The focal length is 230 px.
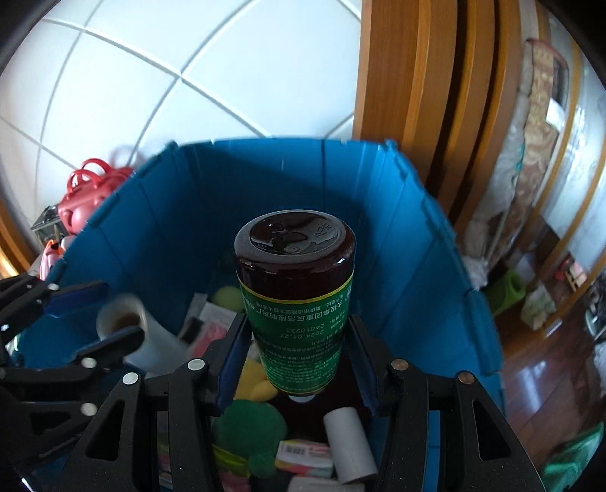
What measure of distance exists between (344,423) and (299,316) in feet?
0.74

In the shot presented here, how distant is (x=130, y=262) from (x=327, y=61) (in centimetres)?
58.9

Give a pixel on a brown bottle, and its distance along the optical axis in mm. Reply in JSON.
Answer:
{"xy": [295, 303], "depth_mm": 83}

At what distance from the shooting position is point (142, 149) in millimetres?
496

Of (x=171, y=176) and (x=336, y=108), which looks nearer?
(x=171, y=176)

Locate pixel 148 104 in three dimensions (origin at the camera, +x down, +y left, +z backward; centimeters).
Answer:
(-39.8, 38.9, -41.2)

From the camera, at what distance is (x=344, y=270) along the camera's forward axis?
84 millimetres

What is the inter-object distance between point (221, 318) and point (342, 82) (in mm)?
602

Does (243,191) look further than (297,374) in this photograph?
Yes

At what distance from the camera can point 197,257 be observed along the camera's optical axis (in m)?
0.45

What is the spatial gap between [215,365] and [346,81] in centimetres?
63.6

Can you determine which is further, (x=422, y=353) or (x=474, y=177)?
(x=474, y=177)

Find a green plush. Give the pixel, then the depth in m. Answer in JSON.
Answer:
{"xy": [246, 424], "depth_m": 0.236}

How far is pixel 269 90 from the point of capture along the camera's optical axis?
1.509 feet

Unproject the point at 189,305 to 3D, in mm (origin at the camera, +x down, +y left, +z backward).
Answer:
(92, 215, -417)

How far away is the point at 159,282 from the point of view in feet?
1.07

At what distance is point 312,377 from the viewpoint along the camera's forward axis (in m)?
0.11

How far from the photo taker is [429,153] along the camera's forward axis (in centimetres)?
47.7

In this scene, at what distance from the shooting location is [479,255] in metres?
0.74
